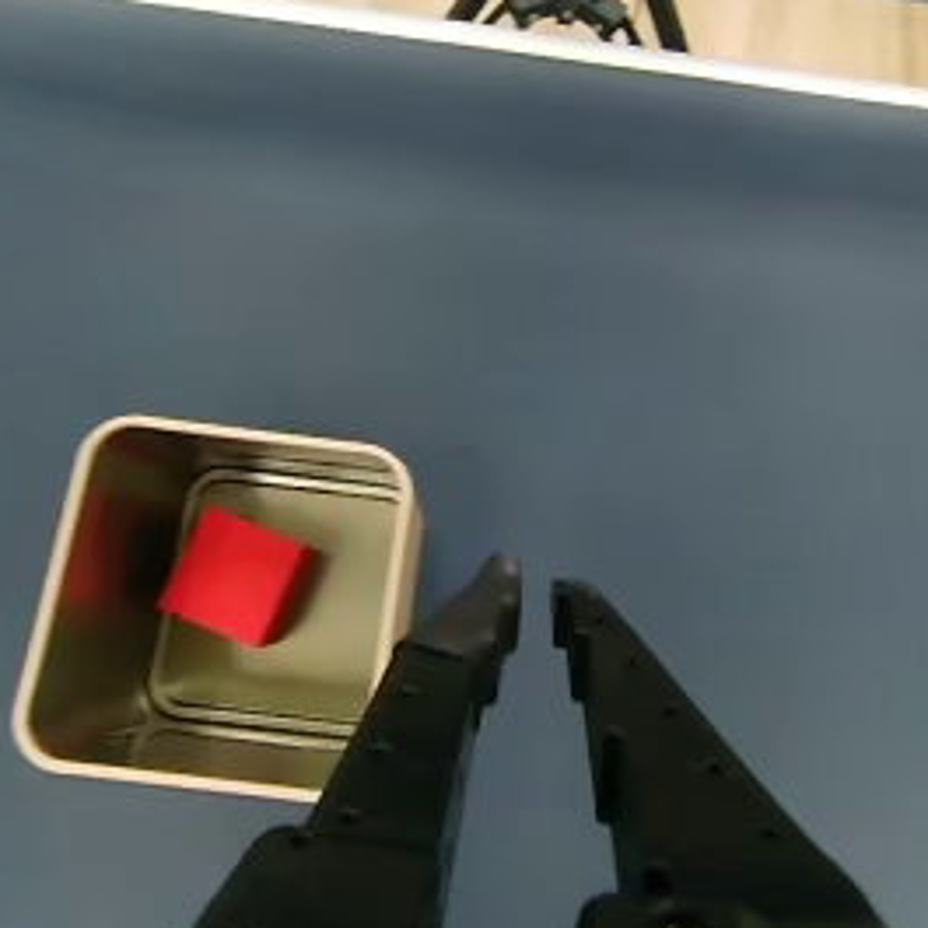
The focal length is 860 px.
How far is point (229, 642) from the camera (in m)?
0.28
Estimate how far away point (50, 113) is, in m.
0.34
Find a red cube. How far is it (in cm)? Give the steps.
Location: (236, 579)
Edge pixels: (217, 634), (264, 528)
Span in the image = √((264 - 217)² + (634 - 528)²) = 116 px
Actual span ≈ 3.4 cm
Distance from the camera = focal length × actual span / span in the image = 860 × 3.4 / 116 = 25.2 cm
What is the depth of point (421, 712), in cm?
10.8
